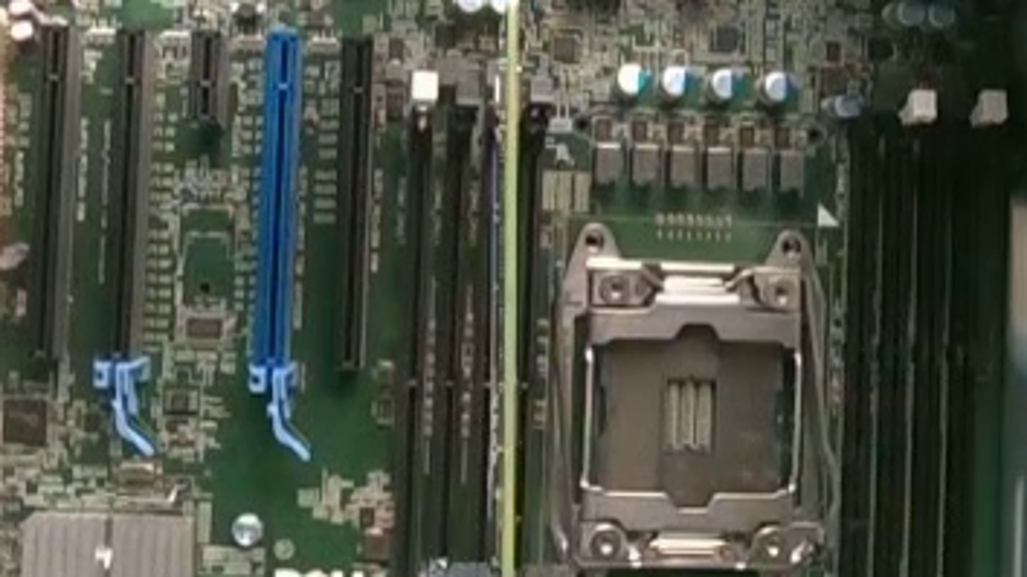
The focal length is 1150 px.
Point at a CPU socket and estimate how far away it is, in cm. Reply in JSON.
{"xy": [686, 410], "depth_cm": 32.0}
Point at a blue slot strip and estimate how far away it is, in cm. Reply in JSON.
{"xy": [282, 207], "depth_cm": 31.1}
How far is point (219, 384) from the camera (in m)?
0.317
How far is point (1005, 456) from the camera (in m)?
0.324
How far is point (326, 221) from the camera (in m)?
0.320
